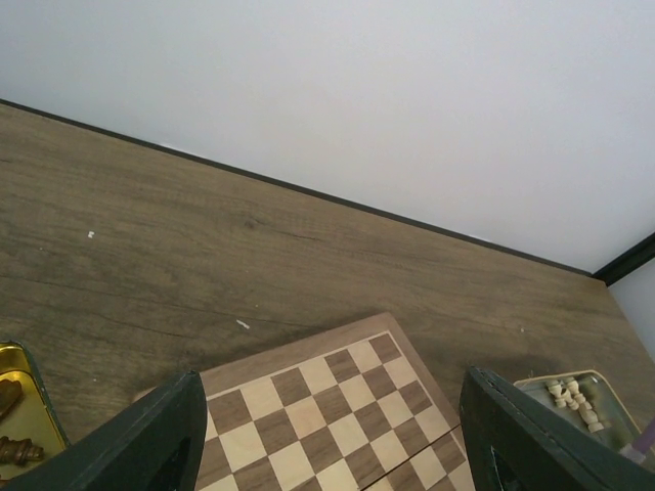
> How far away from the viewer does the spot at pixel 557,329 sit?
Approx. 64.2 centimeters
> The spot at pixel 138,240 is how far from the camera?
Approx. 43.1 centimeters
> Along the optical axis, what's the offset from the spot at pixel 147,273 to the spot at pixel 491,248?
Approx. 34.7 centimeters
> The spot at pixel 33,170 and the spot at pixel 518,239: which is further from the camera?
The spot at pixel 518,239
> Checking: how far is the spot at pixel 138,240 from the spot at pixel 557,329?
Approx. 62.7 centimeters
> Would you say the spot at pixel 610,408 lies more than 20 centimeters from where the camera is?
Yes
